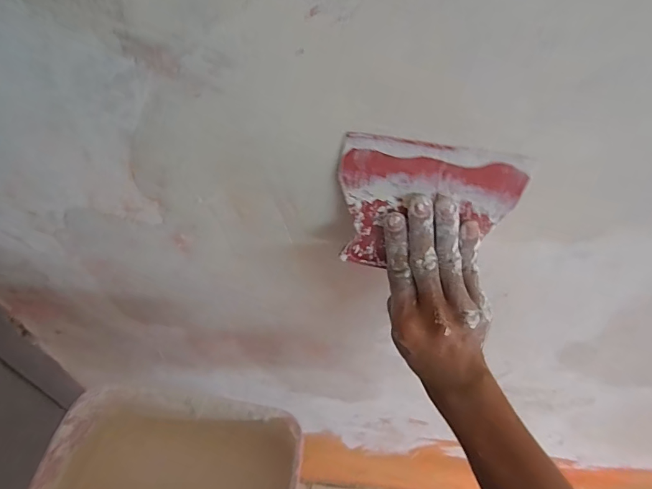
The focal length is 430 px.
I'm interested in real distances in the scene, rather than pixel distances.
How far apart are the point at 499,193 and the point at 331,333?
27.6 centimetres

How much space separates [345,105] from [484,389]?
225 millimetres

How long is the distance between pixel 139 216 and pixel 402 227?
229 millimetres

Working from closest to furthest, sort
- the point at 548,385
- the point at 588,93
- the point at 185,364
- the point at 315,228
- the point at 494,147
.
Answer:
the point at 588,93
the point at 494,147
the point at 315,228
the point at 548,385
the point at 185,364

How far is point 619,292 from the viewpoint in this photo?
0.386m

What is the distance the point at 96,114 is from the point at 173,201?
8.7 cm

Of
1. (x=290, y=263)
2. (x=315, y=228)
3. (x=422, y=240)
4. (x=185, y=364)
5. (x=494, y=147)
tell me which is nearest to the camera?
(x=494, y=147)

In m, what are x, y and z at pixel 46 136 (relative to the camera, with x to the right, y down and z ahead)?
(-0.205, -0.079, 0.317)

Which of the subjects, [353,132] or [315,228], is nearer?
[353,132]

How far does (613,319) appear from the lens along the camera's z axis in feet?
1.360

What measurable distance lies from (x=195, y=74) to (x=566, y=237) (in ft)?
0.941

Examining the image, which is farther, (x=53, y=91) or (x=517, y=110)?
(x=53, y=91)

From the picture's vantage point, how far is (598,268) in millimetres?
360

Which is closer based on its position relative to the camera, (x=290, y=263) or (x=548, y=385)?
(x=290, y=263)

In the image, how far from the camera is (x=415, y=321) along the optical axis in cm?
29.2

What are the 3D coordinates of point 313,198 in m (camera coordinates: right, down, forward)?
(-0.010, -0.035, 0.327)

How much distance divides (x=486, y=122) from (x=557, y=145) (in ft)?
0.159

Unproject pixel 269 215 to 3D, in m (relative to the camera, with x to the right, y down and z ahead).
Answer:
(-0.047, -0.024, 0.354)

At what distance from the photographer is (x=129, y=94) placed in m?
0.278

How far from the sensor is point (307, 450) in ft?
3.405

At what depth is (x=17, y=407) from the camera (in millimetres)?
549

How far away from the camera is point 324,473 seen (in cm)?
110.9

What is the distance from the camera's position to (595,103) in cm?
24.5
